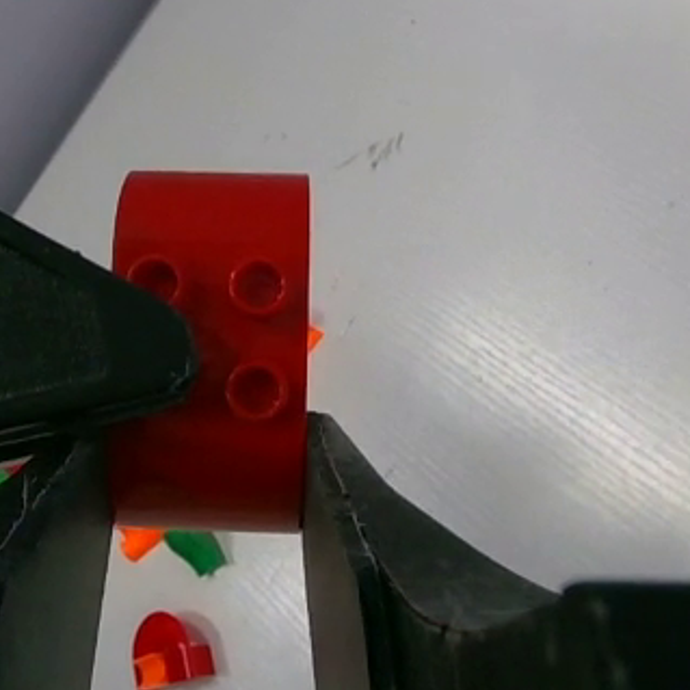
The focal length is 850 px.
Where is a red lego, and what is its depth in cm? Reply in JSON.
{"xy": [217, 245], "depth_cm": 13.6}
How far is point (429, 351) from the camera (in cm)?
44.3
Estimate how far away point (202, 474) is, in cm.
13.2
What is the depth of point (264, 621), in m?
0.450
